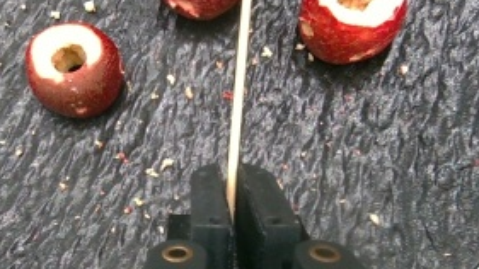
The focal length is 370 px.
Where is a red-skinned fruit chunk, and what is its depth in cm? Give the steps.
Pixel: (353, 7)
Edge pixels: (299, 17), (403, 17)
Size in the image = 403 − 299 = 104 px
Actual size ≈ 3.0 cm
Distance from the camera = focal length × actual size ÷ size in the image = 370 × 3.0 ÷ 104 = 10.7 cm
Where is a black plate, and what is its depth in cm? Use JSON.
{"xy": [401, 152], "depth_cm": 11.3}
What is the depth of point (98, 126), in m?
0.124
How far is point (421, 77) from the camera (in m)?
0.118
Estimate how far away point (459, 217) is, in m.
0.101
